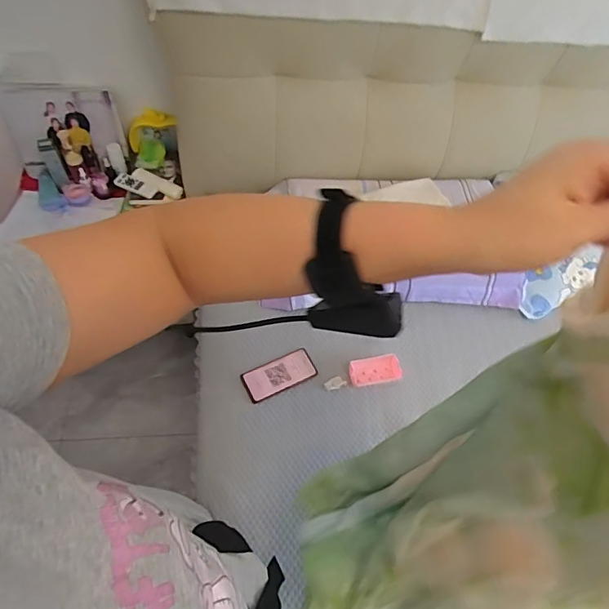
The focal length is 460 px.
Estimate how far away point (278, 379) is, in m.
0.985
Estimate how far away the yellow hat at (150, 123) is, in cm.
117.9
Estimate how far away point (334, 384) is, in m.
0.998
